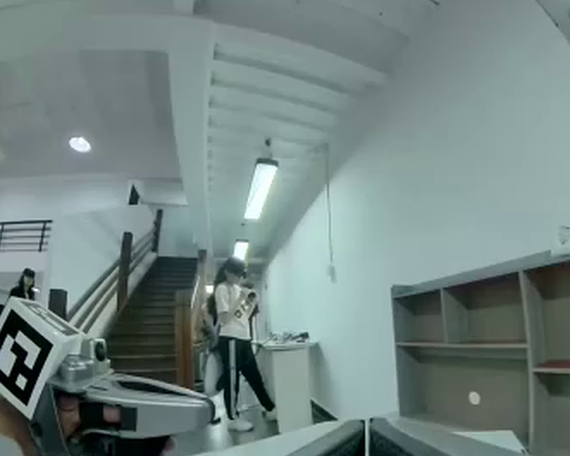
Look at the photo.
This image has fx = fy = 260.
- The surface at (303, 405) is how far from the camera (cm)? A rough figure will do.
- 180 cm
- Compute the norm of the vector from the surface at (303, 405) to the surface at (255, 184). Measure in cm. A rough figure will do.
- 208 cm
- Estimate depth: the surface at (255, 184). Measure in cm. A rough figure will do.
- 271 cm
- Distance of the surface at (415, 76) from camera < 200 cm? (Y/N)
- Y
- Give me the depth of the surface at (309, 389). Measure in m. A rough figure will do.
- 1.87 m
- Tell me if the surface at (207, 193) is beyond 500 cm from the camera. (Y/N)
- N
